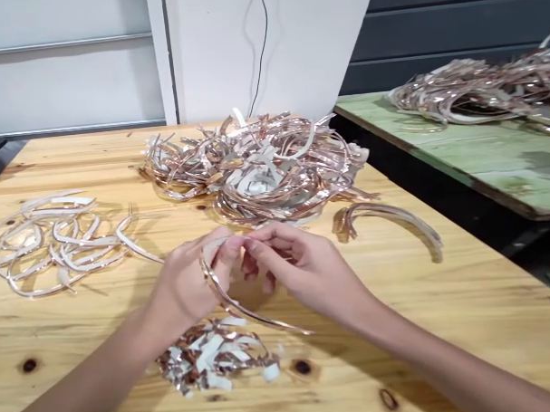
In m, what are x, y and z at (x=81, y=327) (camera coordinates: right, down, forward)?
(-0.208, 0.188, 0.303)

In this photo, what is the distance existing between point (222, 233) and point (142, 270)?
16.2 centimetres

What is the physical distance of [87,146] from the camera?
0.610 metres

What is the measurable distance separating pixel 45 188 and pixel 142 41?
19.97 inches

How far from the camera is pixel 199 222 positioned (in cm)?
46.2

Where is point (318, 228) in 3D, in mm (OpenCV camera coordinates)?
(55, 42, 489)

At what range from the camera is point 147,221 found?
44.2cm

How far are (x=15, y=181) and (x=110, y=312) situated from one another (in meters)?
0.444

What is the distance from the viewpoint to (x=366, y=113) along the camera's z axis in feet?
2.704

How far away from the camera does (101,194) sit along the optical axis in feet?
1.543

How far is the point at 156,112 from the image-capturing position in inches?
28.18

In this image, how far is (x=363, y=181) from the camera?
60.1 cm

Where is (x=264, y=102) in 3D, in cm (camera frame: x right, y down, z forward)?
(-1.7, -38.1, 80.1)

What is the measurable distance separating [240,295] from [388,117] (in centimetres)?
67.9

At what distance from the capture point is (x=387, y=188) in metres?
0.596

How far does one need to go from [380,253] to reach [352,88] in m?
0.938

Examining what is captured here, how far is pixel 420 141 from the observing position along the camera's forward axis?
0.713 metres
